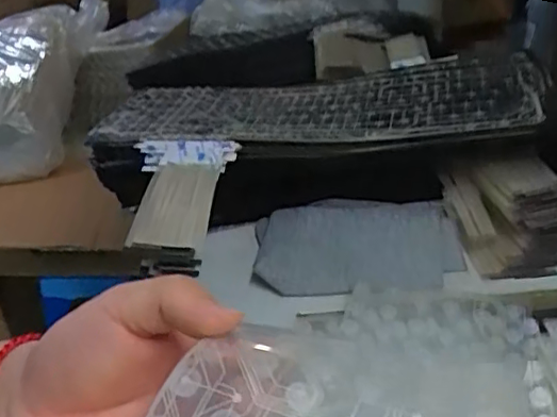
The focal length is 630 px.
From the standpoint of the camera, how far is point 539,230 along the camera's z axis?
1.583 ft

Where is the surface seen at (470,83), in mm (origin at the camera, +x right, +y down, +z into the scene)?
(166, -108, 536)

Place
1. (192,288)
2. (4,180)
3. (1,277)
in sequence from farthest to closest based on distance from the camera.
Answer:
1. (1,277)
2. (4,180)
3. (192,288)

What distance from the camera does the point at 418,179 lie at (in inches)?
20.82

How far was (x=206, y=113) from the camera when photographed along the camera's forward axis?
0.567 metres

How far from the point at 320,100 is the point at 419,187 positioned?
0.118m

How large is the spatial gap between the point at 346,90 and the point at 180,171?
182 millimetres

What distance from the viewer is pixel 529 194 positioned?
477mm

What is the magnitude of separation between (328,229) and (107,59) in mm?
787

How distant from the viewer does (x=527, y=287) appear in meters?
0.450

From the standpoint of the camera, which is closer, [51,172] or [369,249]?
[369,249]

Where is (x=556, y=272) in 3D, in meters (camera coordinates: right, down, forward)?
(0.211, 0.049, 0.468)

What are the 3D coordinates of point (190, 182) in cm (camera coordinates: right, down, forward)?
(-6.7, -2.0, 47.6)

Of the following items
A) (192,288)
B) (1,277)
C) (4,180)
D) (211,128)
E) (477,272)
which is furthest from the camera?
(1,277)

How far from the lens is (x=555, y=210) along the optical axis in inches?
18.98

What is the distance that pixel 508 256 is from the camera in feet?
1.567

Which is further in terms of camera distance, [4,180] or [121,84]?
[121,84]

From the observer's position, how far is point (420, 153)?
490 millimetres

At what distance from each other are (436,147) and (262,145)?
5.43 inches

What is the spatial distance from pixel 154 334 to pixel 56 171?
794mm

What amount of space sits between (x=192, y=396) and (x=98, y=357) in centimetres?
5.8

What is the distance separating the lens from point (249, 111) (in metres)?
0.547

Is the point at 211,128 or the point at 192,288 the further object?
the point at 211,128
